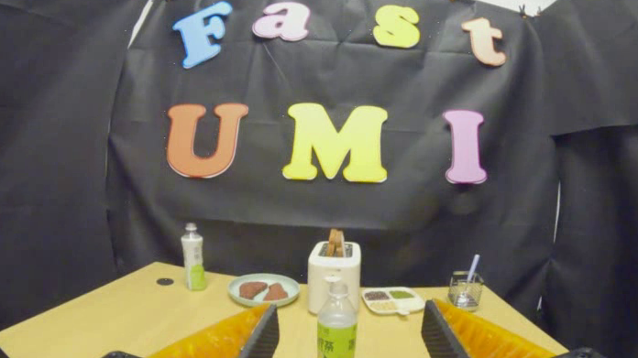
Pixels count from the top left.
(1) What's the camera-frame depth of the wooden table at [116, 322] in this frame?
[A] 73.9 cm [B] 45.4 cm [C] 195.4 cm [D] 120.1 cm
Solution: B
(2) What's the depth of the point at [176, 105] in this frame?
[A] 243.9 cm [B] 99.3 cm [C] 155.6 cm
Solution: B
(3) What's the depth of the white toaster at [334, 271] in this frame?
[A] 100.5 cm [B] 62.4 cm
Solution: B
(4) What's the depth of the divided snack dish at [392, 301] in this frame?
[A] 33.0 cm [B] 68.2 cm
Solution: B
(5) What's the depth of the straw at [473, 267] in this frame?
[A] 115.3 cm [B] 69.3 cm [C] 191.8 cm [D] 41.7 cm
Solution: B
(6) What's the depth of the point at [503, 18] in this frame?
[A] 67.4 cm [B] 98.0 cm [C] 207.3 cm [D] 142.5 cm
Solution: B
